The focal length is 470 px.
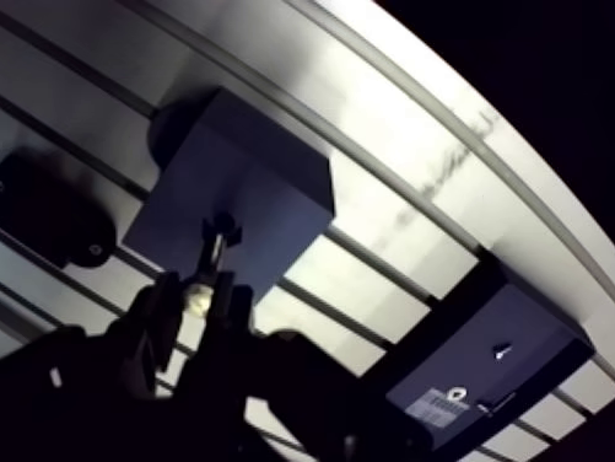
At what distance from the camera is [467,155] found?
0.876 feet

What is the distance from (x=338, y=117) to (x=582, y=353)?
0.866 feet

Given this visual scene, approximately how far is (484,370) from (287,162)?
0.246m

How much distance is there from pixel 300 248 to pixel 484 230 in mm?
140

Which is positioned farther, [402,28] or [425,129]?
[425,129]

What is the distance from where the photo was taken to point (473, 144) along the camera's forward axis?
0.888 ft

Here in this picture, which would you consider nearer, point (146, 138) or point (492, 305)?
point (146, 138)

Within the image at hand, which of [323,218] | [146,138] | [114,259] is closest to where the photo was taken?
[323,218]

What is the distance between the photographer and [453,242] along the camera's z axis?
0.297 metres

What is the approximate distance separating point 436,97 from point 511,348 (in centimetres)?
20.7

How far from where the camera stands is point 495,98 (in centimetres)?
26.7

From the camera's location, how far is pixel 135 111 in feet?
0.840

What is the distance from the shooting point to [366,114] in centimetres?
25.7

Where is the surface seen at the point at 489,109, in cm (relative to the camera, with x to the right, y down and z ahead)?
(10.5, -7.0, 25.2)

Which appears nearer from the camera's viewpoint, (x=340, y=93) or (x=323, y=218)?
(x=323, y=218)

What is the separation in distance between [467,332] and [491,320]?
2.1cm

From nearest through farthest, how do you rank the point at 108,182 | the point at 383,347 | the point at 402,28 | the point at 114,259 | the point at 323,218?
the point at 323,218 → the point at 402,28 → the point at 108,182 → the point at 114,259 → the point at 383,347

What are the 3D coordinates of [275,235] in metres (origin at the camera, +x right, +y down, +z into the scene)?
(-0.015, 0.002, 0.215)

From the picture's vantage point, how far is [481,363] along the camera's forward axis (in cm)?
34.5

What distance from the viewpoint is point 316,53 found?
0.787 feet

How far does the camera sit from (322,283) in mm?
313

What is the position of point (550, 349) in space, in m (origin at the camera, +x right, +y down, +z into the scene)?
(0.200, 0.095, 0.340)

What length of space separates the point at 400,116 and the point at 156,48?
14.1 centimetres
